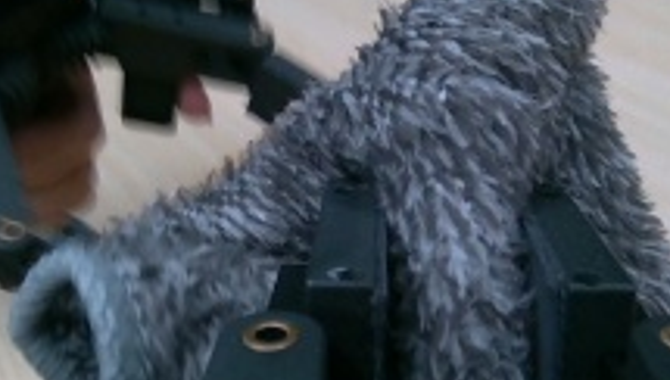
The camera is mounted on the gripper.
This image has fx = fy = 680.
which one closer to camera, the spot at (4,98) or the cloth at (459,98)?
1. the spot at (4,98)
2. the cloth at (459,98)
Answer:
2
So how far away from us is the spot at (391,362) in this picture?
1. 3.8 centimeters
2. 8.0 centimeters
Answer:
2
Compare the spot at (322,38) with the spot at (282,185): which one is closer to the camera?
1. the spot at (282,185)
2. the spot at (322,38)
Answer:
1
Find the depth of the spot at (528,48).
1. 5.7 centimeters
2. 3.6 centimeters
3. 14.9 centimeters
4. 9.2 centimeters
Answer:
4
How far does the spot at (581,172) lie from the point of view of this shot?
1. 5.6 centimeters
2. 29.1 centimeters
3. 16.8 centimeters
4. 9.7 centimeters
Answer:
4
Estimate the camera's range to the spot at (7,263).
1. 33.0 centimeters
2. 15.3 centimeters
3. 71.3 centimeters
4. 7.1 centimeters
Answer:
2
